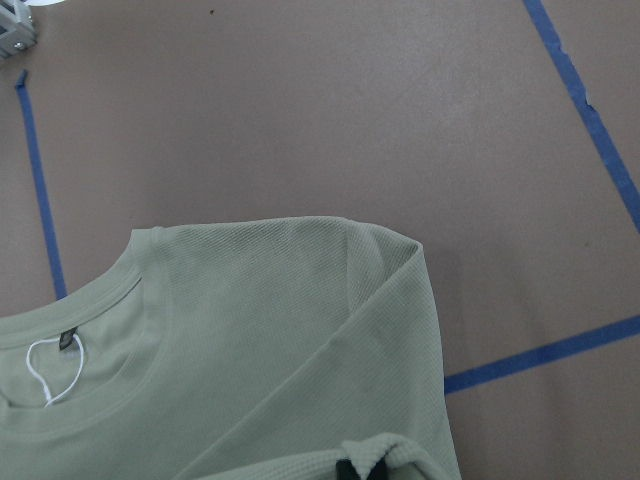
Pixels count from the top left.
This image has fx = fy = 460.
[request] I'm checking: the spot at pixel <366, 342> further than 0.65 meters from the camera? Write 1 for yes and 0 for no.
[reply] 0
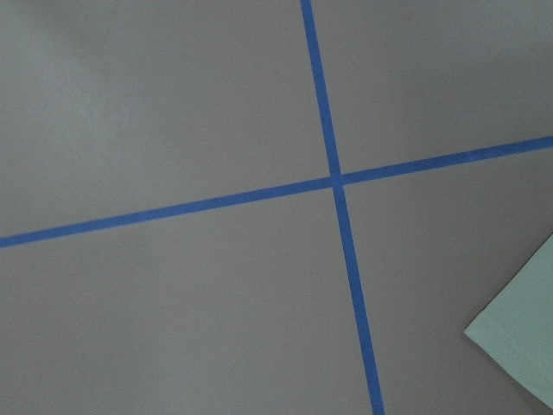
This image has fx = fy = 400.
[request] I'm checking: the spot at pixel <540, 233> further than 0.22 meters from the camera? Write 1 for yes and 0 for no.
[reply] 1
